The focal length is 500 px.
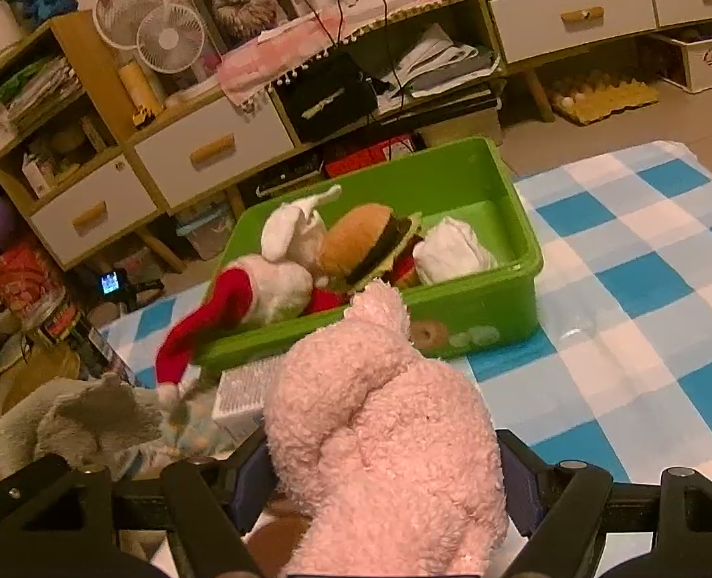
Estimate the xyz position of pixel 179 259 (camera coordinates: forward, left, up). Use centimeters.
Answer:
(134.6, 49.8, 8.8)

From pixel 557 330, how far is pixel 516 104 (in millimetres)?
1152

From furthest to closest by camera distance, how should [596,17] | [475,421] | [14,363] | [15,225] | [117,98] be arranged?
1. [14,363]
2. [15,225]
3. [117,98]
4. [596,17]
5. [475,421]

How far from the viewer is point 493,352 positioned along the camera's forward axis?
0.314 m

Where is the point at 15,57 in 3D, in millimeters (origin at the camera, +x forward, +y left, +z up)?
(928, 852, 590)

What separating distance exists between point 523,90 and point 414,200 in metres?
1.015

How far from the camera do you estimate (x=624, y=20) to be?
3.294ft

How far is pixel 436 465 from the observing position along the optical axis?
0.317 feet

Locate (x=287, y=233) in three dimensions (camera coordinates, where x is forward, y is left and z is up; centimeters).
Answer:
(35.6, 4.9, 4.0)

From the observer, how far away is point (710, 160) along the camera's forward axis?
866 mm

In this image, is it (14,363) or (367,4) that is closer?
(367,4)

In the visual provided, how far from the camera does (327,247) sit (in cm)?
37.0

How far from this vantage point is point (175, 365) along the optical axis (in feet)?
1.008

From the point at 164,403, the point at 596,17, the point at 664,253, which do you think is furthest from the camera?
the point at 596,17

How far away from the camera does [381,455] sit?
10.2cm

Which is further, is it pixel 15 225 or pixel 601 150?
pixel 15 225

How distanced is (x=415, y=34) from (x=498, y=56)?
22.0cm

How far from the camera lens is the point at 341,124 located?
44.13 inches

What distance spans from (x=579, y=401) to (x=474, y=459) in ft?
0.628

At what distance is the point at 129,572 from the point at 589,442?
0.244m

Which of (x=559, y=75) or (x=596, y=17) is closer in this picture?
(x=596, y=17)

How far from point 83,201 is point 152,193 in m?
0.205

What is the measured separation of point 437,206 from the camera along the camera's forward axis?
0.466 meters
